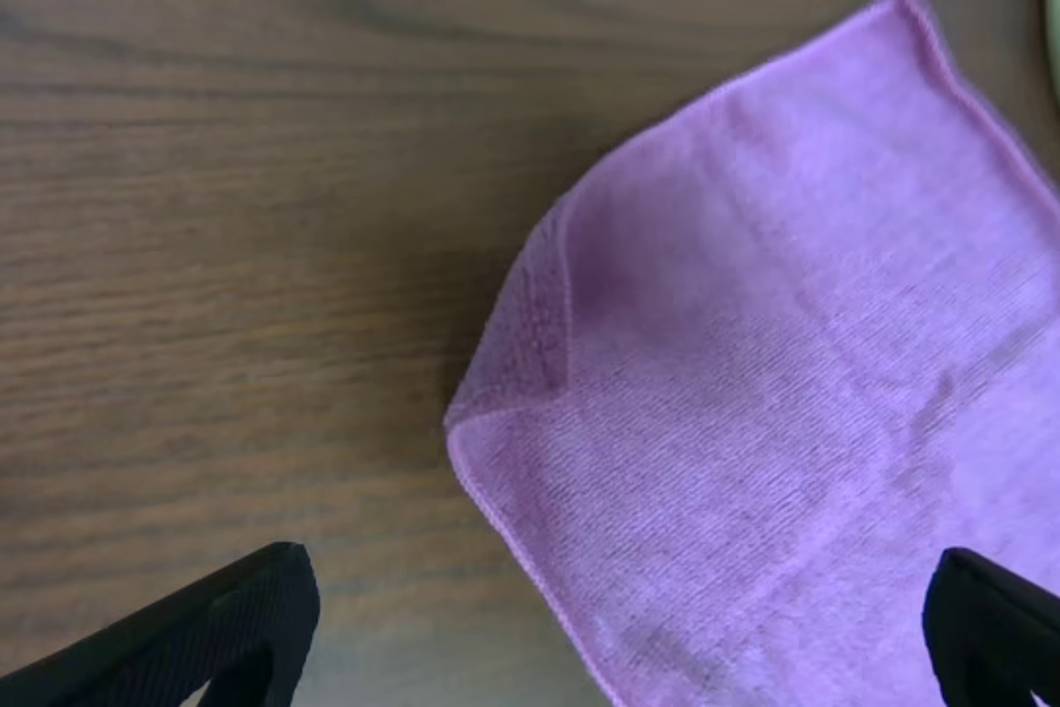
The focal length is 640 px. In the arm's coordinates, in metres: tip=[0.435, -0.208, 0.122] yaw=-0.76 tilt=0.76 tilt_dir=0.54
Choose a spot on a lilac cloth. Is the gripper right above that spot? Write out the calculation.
Lilac cloth: at (821, 376)
Going straight down, the gripper lands at: (519, 555)
Gap right in the image ≈ 0.119 m
Gap up in the image ≈ 0.069 m
Image right, in the arm's axes = (cos(yaw), sin(yaw)) = (cos(-0.76), sin(-0.76)) = (0.725, -0.689)
Image up, in the arm's axes = (-sin(yaw), cos(yaw)) = (0.689, 0.725)
Move = gap right × image right + gap up × image up = 0.119 × (0.725, -0.689) + 0.069 × (0.689, 0.725) = (0.134, -0.032) m
Target = tip + move = (0.435, -0.208) + (0.134, -0.032) = (0.569, -0.240) m
Distance to move = √(0.134² + (-0.032)²) = 0.138 m
Lined up (within 0.02 m)? 0.138 ≥ 0.02, so no
